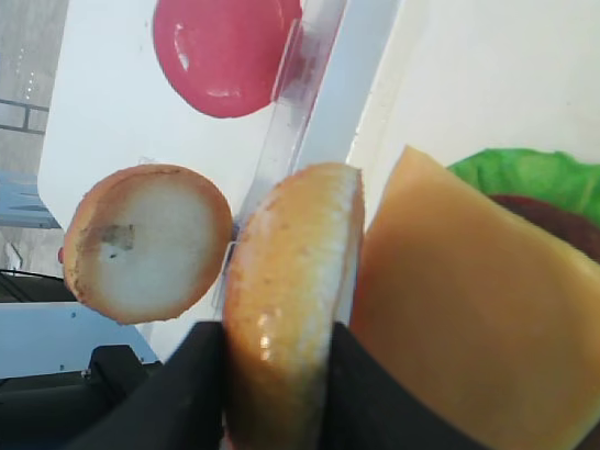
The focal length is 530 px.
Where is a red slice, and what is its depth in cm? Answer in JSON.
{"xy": [228, 49], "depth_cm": 26.5}
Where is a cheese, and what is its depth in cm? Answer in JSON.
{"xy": [476, 341], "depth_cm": 15.3}
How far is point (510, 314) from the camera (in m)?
0.147
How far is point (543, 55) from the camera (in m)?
0.194
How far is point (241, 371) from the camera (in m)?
0.111
